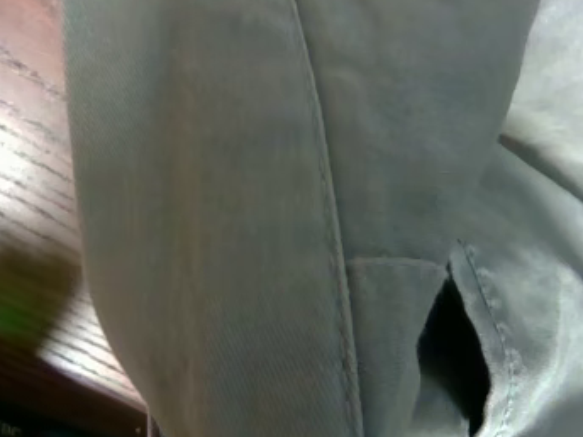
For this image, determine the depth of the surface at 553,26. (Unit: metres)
The camera is separated from the surface at 553,26 by 0.228 metres.
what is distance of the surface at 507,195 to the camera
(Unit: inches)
The surface at 507,195 sits 10.0 inches from the camera.
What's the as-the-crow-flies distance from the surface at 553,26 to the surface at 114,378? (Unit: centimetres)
The surface at 553,26 and the surface at 114,378 are 23.8 centimetres apart.
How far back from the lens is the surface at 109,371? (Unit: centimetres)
The camera is separated from the surface at 109,371 by 24.1 centimetres.
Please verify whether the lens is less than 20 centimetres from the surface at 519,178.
no
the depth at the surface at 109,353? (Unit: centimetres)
From where the picture was taken, the surface at 109,353 is about 23.9 centimetres away.
